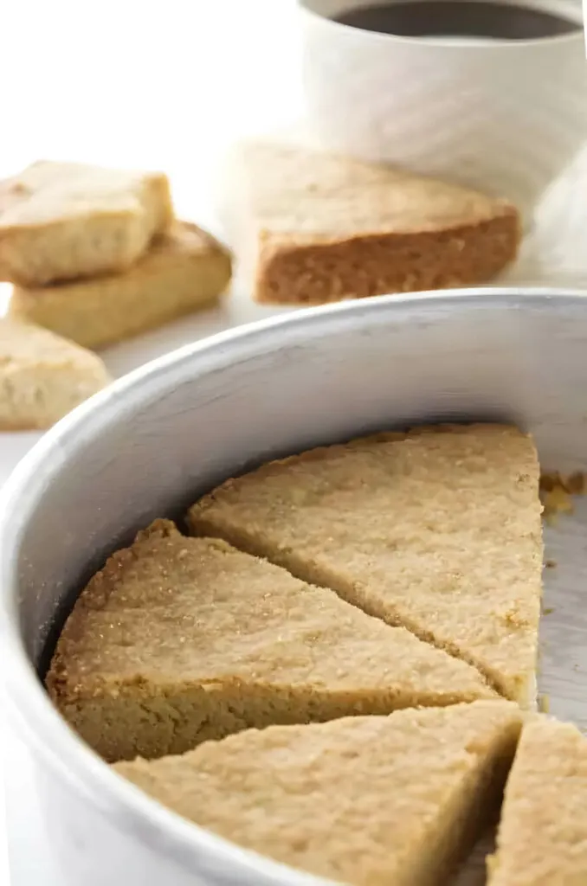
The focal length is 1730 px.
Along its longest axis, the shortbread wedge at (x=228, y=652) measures 4 inches.
